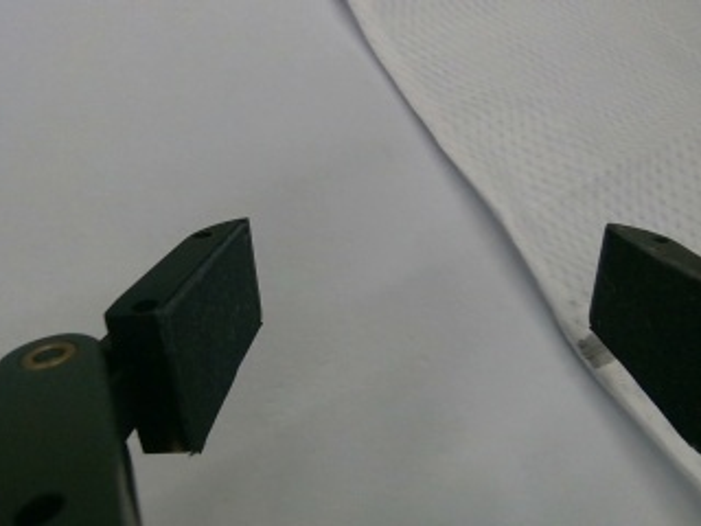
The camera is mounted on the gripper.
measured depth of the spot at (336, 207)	20.5 cm.
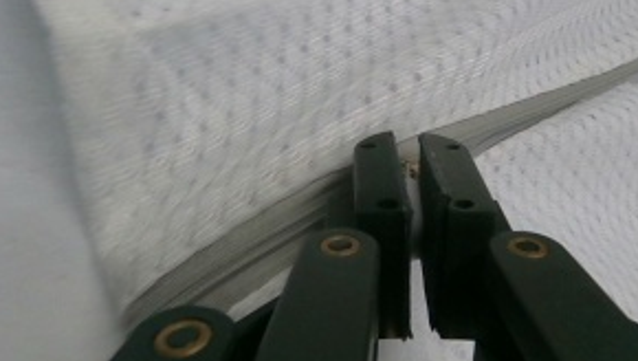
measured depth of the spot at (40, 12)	10.9 cm.
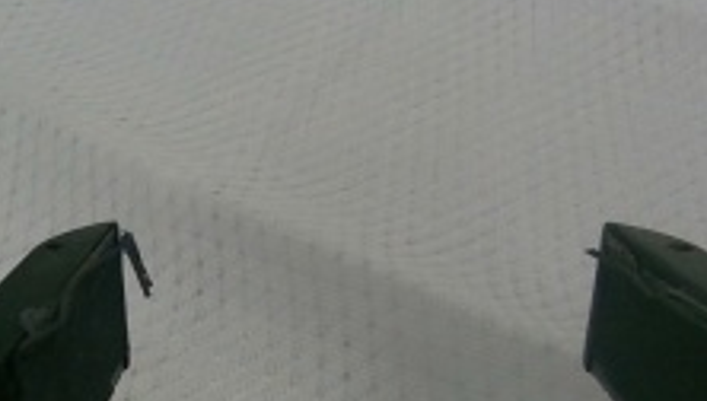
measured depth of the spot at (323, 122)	21.9 cm.
